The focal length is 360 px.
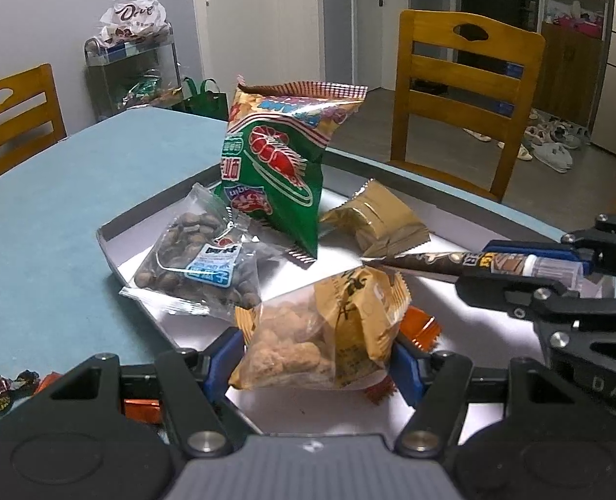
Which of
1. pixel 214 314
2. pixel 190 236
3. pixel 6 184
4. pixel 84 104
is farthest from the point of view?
pixel 84 104

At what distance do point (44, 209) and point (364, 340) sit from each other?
1.317 ft

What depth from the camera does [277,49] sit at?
1.993 meters

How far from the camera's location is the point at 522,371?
0.081 m

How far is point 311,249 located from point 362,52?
118.15 inches

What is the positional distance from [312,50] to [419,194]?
86.35 inches

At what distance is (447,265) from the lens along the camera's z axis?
0.167m

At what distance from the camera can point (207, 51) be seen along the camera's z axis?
152.3cm

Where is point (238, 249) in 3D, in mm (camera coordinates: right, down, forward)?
(-41, 0, 209)

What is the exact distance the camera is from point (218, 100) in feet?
5.078

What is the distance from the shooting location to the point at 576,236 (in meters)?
0.137

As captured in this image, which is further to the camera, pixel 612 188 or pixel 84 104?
pixel 612 188

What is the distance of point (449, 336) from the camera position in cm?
18.9

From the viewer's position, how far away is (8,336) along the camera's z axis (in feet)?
0.658

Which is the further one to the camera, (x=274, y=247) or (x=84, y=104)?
(x=84, y=104)

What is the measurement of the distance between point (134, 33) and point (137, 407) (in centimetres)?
130.7

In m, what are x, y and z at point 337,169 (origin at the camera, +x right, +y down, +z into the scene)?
(0.024, -0.066, 0.294)
